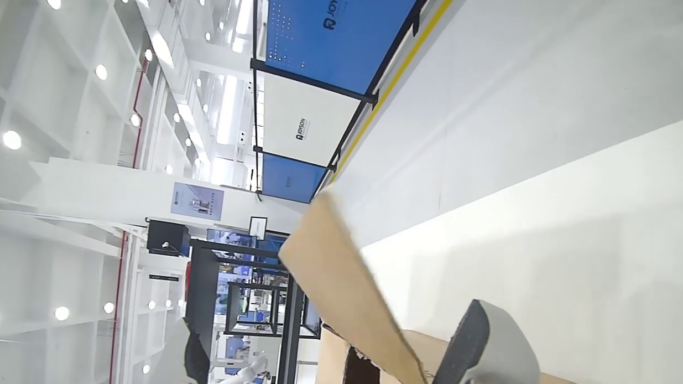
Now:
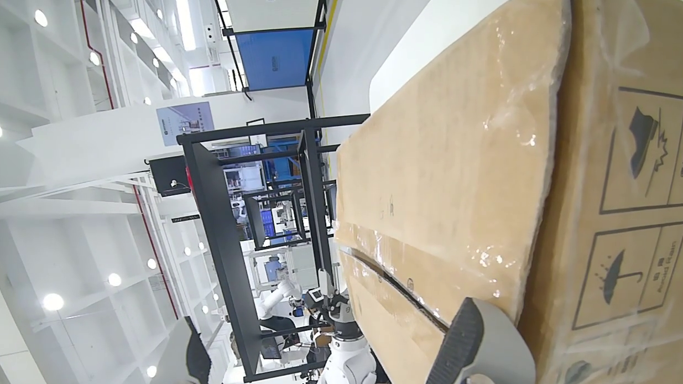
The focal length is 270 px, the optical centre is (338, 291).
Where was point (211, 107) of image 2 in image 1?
[224, 195]
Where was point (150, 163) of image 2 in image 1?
[150, 222]
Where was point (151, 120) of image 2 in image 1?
[166, 188]
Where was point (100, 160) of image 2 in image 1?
[102, 208]
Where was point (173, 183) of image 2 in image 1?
[165, 244]
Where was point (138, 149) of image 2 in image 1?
[143, 207]
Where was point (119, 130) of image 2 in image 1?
[132, 188]
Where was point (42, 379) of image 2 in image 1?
out of view
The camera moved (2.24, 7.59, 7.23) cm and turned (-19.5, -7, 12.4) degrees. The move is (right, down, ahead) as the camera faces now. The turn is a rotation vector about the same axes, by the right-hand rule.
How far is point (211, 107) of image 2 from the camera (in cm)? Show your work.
Same point in image 1: (224, 195)
Lens distortion: too large to triangulate
Estimated depth ≈ 284.3 cm
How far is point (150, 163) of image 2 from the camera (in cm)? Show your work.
Same point in image 1: (150, 222)
Lens distortion: too large to triangulate
Estimated depth ≈ 301.7 cm
